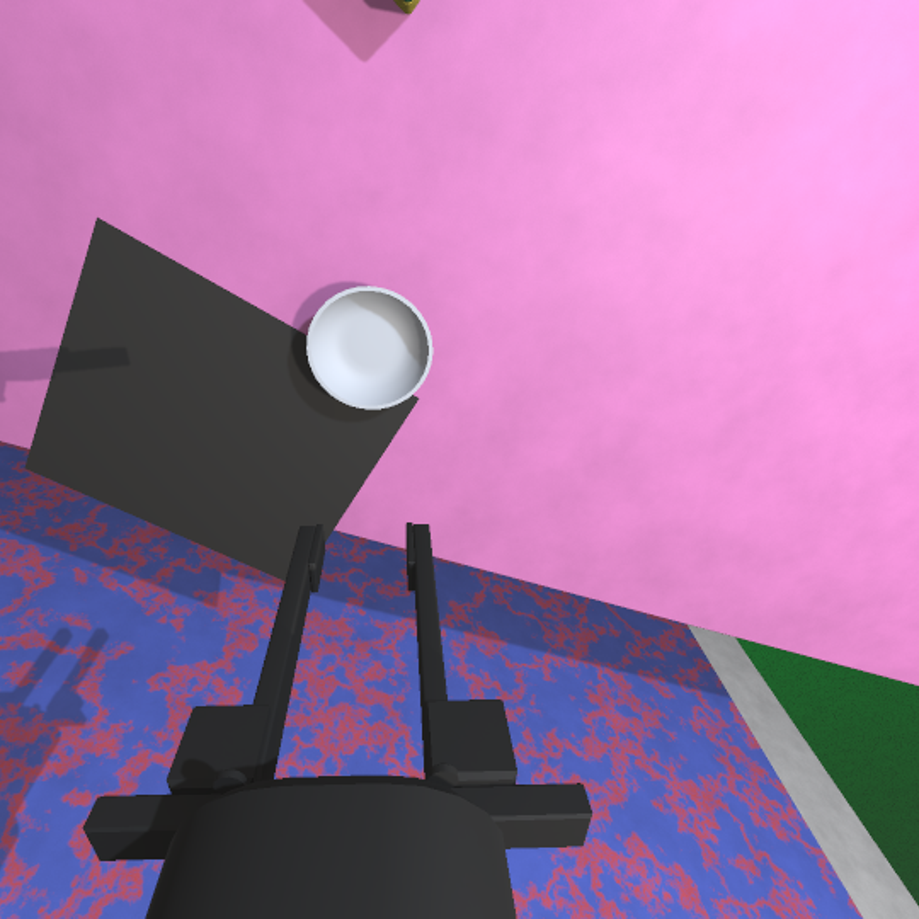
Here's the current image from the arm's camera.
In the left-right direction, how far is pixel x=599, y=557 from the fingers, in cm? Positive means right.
+20.1
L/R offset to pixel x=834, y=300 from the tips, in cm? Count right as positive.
+33.1
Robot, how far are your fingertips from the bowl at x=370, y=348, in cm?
25.7
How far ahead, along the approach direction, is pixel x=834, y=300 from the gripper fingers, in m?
0.249
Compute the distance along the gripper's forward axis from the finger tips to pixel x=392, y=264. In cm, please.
26.0
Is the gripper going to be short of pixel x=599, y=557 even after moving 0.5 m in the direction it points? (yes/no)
No.
